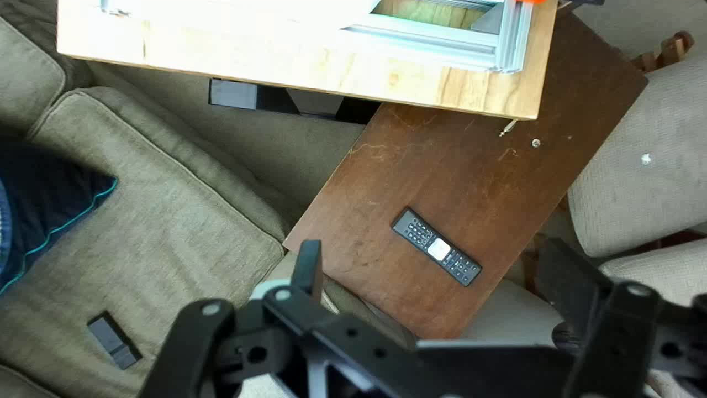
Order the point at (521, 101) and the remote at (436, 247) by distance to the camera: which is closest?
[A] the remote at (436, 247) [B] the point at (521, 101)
B
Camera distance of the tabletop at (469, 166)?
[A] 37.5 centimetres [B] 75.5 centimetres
B
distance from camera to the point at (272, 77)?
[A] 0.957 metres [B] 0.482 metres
B
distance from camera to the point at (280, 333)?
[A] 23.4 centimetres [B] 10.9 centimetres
B
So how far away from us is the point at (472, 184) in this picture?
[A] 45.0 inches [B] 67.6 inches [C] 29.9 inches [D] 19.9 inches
C
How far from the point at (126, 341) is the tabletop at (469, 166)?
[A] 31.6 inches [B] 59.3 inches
A
